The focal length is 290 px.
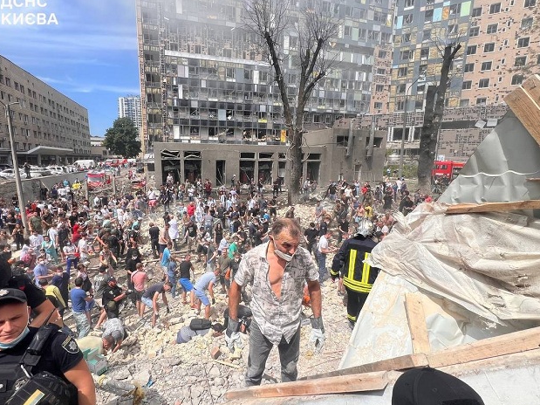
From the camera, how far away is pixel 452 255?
3020mm

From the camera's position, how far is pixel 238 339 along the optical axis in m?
3.51

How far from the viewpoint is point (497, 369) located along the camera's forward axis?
165cm

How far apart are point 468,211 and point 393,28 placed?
57705 mm

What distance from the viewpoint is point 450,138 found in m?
42.0

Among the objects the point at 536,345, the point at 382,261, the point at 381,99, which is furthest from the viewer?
the point at 381,99

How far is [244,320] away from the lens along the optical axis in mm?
5249

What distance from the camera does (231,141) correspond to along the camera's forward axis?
38.7 meters

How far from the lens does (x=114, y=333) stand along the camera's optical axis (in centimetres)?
553

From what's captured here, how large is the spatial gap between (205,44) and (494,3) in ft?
133

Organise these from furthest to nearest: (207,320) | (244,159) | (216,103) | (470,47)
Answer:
(470,47) > (216,103) > (244,159) > (207,320)

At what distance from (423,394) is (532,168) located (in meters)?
2.62

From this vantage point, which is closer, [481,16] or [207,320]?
[207,320]

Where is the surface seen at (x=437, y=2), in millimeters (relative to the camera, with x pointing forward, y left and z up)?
(45394, -25798, 31183)

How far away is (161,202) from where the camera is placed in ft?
61.1

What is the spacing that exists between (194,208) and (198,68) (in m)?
26.8

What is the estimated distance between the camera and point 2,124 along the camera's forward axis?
40.2m

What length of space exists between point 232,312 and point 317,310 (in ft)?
3.23

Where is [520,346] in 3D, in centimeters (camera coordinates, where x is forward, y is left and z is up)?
(180, -145, -84)

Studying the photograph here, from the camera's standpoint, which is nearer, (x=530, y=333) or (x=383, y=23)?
(x=530, y=333)

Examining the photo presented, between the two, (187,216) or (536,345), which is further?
(187,216)

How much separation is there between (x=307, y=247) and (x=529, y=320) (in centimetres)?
809

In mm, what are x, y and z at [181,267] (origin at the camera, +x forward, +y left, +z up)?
(7660, 2428, -1761)
